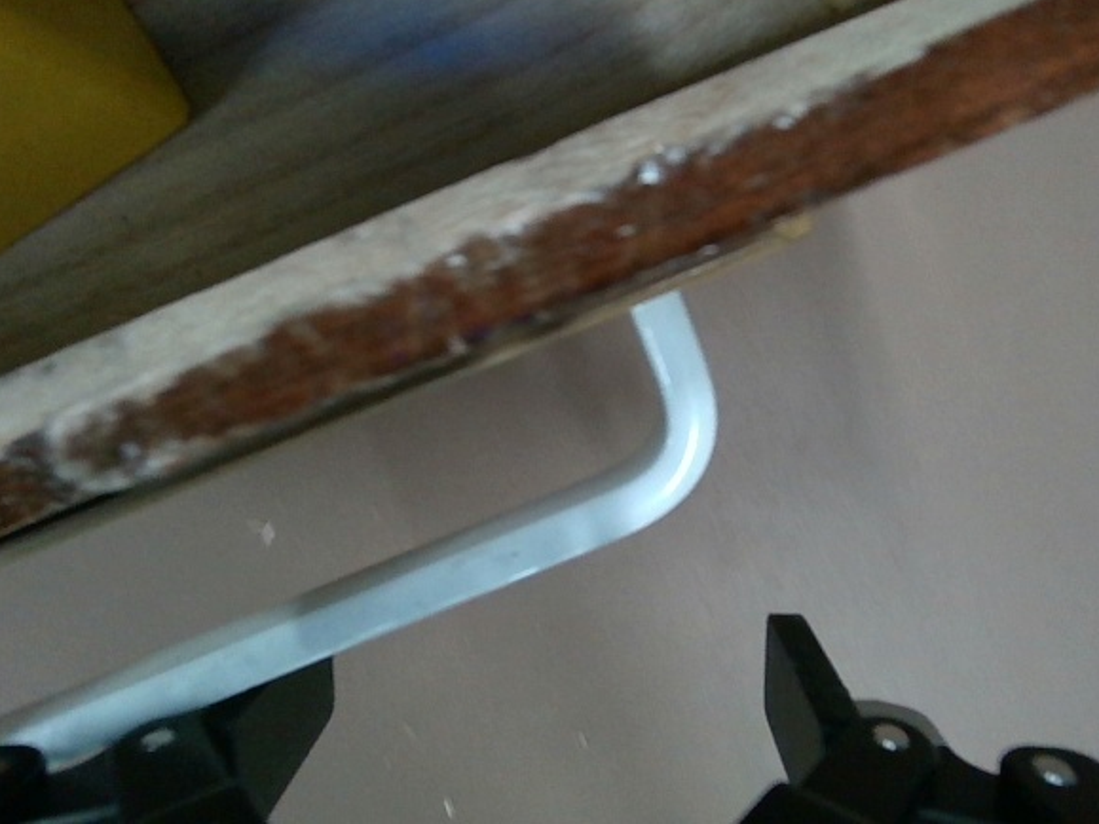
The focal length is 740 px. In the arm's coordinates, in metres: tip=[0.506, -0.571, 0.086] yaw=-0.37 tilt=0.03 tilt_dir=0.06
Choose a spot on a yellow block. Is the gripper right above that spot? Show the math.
Yellow block: at (82, 97)
Going straight down, the gripper lands at: (559, 535)
Offset right in the picture ≈ -0.103 m
Offset up in the picture ≈ 0.126 m
Picture right, in the arm's axes = (cos(yaw), sin(yaw)) = (cos(-0.37), sin(-0.37)) = (0.932, -0.362)
Picture up, in the arm's axes = (-sin(yaw), cos(yaw)) = (0.362, 0.932)
Move = offset right * picture right + offset up * picture up = -0.103 * (0.932, -0.362) + 0.126 * (0.362, 0.932) = (-0.050, 0.155) m
Goal = tip + move = (0.506, -0.571) + (-0.050, 0.155) = (0.456, -0.416) m
Length of the move = sqrt((-0.050)^2 + 0.155^2) = 0.163 m
Lined up (within 0.02 m)? 0.163 >= 0.02, so no
